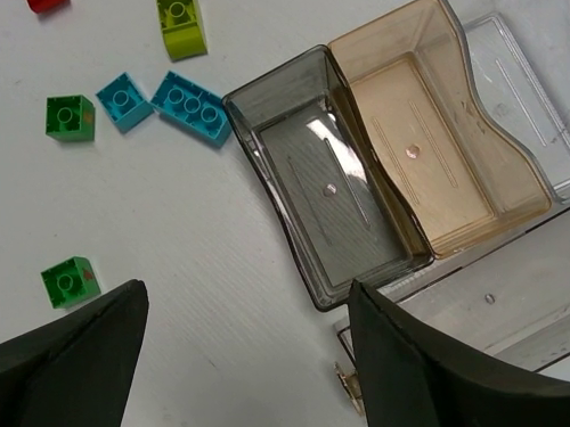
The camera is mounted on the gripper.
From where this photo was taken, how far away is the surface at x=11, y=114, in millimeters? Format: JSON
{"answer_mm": 390}

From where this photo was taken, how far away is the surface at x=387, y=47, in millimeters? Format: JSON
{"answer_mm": 340}

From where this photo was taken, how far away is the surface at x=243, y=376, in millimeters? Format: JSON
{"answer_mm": 339}

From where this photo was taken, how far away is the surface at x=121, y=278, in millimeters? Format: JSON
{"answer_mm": 359}

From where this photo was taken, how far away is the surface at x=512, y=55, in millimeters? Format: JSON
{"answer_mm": 361}

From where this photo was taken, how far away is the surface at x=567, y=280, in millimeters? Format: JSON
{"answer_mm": 332}

